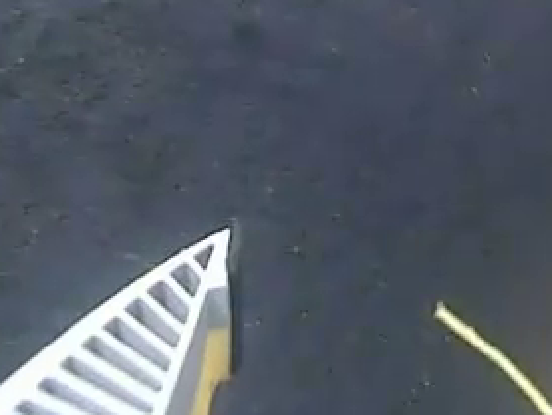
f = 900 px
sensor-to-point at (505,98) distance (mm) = 273
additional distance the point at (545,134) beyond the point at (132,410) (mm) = 168
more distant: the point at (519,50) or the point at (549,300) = point at (519,50)
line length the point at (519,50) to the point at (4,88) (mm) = 158
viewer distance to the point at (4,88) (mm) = 246
